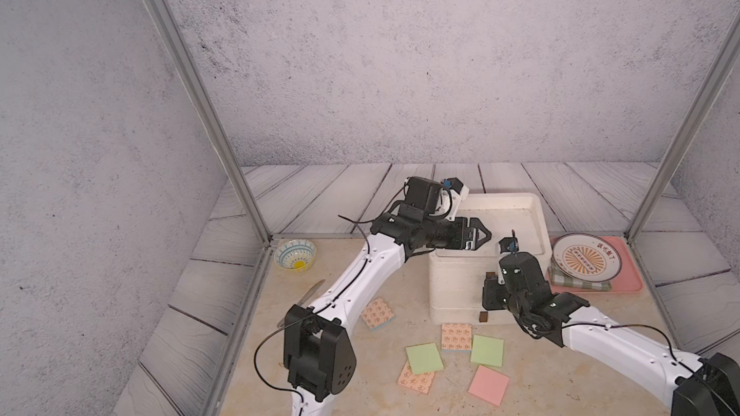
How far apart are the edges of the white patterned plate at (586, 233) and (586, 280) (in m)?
0.161
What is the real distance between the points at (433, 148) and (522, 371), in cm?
62.6
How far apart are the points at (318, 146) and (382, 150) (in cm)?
17.2
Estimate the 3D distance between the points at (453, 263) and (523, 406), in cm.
36.6
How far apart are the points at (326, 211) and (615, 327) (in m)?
0.903
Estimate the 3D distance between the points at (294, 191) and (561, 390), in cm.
91.1
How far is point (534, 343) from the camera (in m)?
0.989
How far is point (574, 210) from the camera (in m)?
1.215
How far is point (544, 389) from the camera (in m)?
0.917
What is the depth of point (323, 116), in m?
0.984
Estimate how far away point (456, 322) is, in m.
1.014
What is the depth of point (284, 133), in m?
1.015
